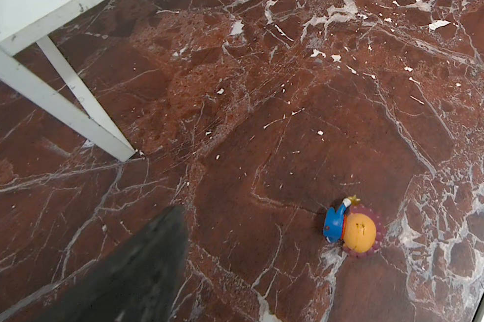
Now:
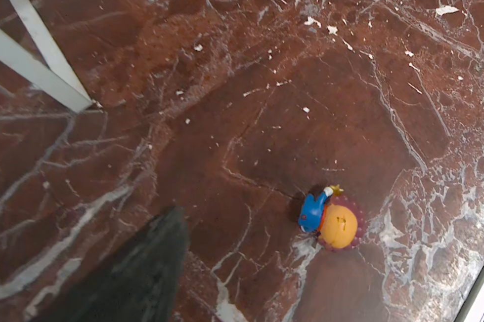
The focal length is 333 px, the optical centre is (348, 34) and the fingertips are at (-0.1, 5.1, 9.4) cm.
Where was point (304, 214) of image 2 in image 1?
[327, 225]
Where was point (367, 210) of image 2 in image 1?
[384, 216]
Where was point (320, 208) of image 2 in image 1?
[340, 218]
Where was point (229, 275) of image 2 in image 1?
[267, 289]
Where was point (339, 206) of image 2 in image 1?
[357, 214]
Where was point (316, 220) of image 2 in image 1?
[338, 229]
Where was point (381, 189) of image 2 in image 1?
[396, 196]
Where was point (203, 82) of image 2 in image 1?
[228, 121]
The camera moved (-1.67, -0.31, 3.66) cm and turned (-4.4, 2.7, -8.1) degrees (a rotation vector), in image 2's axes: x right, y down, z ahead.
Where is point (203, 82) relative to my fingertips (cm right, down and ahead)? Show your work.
In image 1: (228, 121)
Lens distortion: small
With the camera's turn undone = (228, 121) rotated by (4.4, -2.7, 8.1) degrees = (203, 77)
Parallax in y = 77 - 82 = -5 px, too small to triangulate
Depth ≈ 29.4 cm
Right of the camera ≈ -12.8 cm
Down from the camera ≈ 4.0 cm
Offset = (right, down, depth) - fingertips = (-12.8, 4.0, 29.4) - (-0.1, 5.1, 9.4) = (-12.7, -1.1, 20.0) cm
Between the fingers? no
